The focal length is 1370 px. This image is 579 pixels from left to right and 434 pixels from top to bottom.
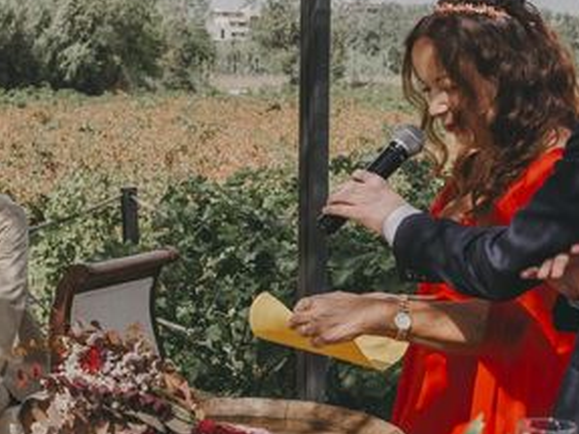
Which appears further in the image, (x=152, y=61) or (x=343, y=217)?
(x=152, y=61)

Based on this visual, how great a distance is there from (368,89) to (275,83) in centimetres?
1526

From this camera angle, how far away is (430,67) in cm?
246

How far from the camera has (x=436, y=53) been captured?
244cm

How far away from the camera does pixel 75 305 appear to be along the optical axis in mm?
5136

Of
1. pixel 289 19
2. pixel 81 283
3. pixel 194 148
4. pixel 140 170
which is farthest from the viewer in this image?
pixel 289 19

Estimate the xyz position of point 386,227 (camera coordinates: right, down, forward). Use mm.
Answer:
(143, 15, 2030)

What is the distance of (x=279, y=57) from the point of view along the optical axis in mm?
79137

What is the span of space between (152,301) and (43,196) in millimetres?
4915

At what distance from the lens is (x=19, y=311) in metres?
5.35

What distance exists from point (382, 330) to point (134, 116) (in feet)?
116

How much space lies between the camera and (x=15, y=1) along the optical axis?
59.0 m

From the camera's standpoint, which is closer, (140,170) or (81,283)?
(81,283)

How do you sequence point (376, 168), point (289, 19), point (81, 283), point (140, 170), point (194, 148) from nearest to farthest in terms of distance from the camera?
point (376, 168)
point (81, 283)
point (140, 170)
point (194, 148)
point (289, 19)

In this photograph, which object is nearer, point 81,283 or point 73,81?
point 81,283

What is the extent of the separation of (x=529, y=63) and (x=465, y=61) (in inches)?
4.5

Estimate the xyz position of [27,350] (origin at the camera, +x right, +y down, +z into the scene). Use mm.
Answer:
(-439, 223, 2284)

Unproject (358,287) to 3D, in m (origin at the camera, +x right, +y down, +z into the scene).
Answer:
(0.27, 0.28, 5.36)

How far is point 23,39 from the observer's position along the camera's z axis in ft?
186

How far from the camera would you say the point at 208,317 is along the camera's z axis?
585 cm

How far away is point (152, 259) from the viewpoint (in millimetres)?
5574

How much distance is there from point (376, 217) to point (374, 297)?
25cm

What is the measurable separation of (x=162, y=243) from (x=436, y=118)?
3.77 m
